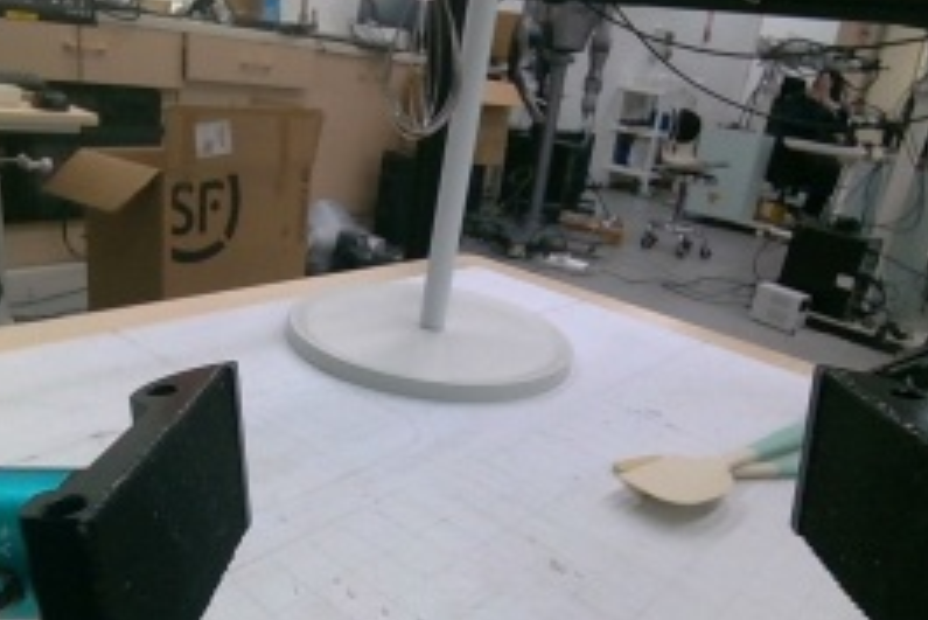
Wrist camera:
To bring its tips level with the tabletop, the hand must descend 5.8 inches.
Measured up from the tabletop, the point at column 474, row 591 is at 0.0 inches.
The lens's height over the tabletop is 7.7 inches.
